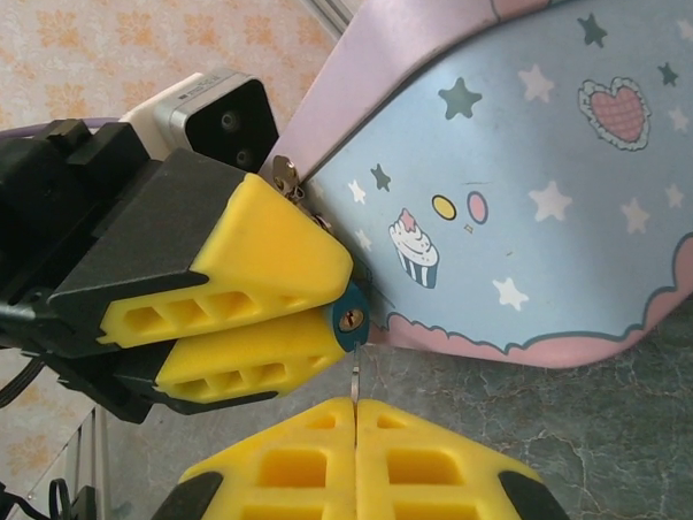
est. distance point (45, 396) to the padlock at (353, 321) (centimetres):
68.3
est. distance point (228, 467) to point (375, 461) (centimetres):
2.2
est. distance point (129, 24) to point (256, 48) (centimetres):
18.8
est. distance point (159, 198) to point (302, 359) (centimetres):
6.1
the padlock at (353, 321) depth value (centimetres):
13.1
